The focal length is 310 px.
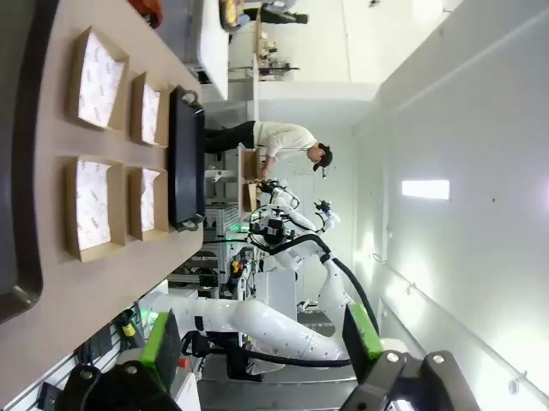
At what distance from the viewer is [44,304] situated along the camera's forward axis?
0.309 meters

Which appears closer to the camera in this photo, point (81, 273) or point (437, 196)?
point (81, 273)

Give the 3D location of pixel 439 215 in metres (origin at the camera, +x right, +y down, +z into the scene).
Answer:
(1.640, 0.033, 2.680)

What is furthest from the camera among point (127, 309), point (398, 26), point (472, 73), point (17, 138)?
point (398, 26)

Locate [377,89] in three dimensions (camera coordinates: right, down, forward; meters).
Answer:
(1.597, -1.793, 4.123)

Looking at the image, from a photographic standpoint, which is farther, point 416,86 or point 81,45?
point 416,86

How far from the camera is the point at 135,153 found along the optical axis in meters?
0.609

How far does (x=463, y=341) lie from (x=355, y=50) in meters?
4.029

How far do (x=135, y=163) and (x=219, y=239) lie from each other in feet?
6.181

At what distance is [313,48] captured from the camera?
4.231m

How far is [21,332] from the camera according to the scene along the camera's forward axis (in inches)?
10.10

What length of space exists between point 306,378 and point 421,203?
2.877 meters

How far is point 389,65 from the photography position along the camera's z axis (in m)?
3.986

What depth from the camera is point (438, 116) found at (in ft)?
8.519

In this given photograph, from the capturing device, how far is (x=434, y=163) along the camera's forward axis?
9.050 ft

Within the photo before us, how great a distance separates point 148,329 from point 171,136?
23.62 inches

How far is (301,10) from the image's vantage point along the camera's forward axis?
164.00 inches

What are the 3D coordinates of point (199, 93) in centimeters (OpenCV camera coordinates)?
(-24.7, -42.3, 104.0)

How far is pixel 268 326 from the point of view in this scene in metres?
0.909

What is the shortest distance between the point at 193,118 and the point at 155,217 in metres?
0.400

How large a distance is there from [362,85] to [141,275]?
437.3 centimetres

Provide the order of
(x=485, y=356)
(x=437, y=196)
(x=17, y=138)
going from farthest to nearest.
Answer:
(x=437, y=196)
(x=485, y=356)
(x=17, y=138)

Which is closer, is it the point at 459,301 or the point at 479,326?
the point at 479,326
